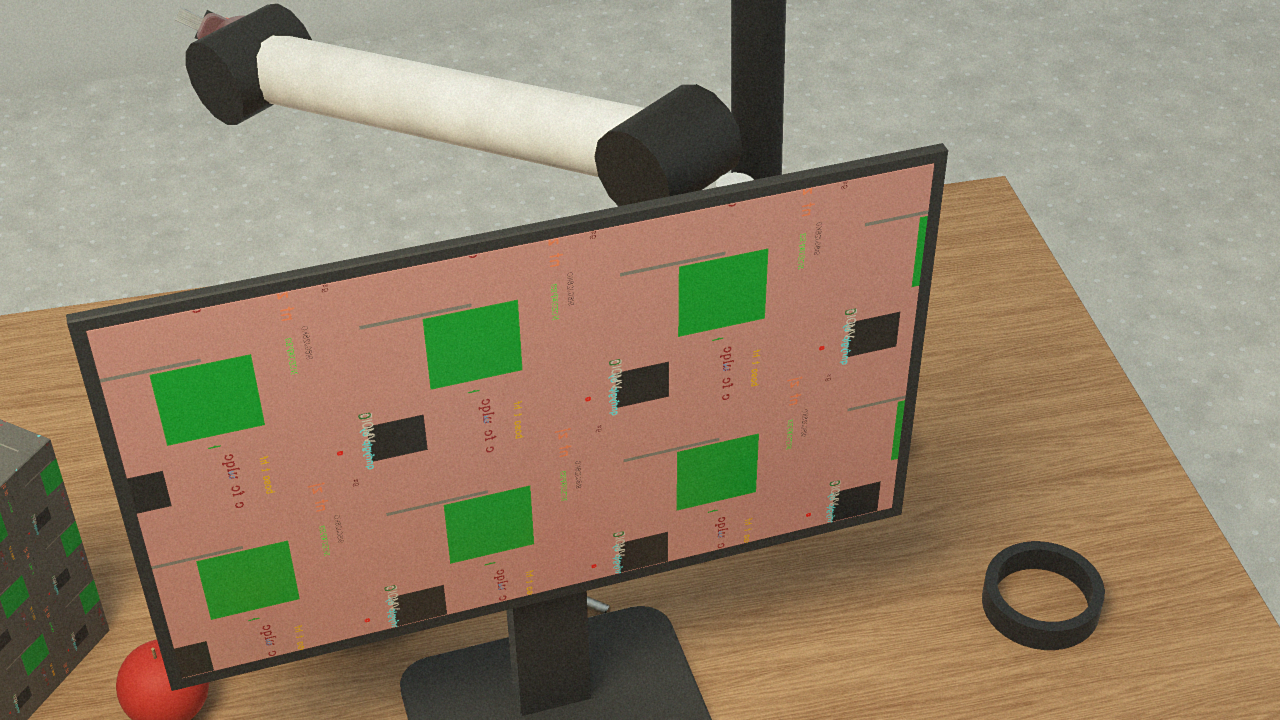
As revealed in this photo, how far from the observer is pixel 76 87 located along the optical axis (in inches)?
139.04

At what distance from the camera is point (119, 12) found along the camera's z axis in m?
3.471

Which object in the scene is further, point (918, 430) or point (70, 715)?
point (918, 430)

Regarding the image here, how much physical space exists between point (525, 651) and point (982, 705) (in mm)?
358

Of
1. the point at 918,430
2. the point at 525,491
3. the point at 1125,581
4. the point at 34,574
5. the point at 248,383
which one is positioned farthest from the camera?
the point at 918,430

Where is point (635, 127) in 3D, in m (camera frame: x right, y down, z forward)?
(-0.003, -0.180, 1.431)

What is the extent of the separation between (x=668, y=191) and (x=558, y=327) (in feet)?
1.022

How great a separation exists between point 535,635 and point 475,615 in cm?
6.7

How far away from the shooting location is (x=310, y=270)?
106.3 centimetres

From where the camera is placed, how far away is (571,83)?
3.530 m

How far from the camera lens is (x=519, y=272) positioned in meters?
1.106

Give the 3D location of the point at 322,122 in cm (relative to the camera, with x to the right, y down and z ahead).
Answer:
(-59.1, -44.2, 344.0)

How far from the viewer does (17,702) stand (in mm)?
1397

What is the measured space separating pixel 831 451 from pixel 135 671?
1.780 ft

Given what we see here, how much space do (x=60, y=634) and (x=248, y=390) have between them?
1.409 feet

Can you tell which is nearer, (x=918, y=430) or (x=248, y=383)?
(x=248, y=383)

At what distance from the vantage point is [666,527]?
1.297 metres

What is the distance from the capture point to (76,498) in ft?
5.217

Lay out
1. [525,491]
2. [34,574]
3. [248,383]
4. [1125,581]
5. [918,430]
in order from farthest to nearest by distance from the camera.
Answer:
1. [918,430]
2. [1125,581]
3. [34,574]
4. [525,491]
5. [248,383]

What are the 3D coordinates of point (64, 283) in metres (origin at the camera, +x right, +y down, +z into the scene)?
(-0.965, -0.128, 3.096)

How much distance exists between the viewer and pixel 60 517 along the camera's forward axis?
137.6cm

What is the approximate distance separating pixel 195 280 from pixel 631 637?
6.014ft

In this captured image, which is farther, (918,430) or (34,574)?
(918,430)
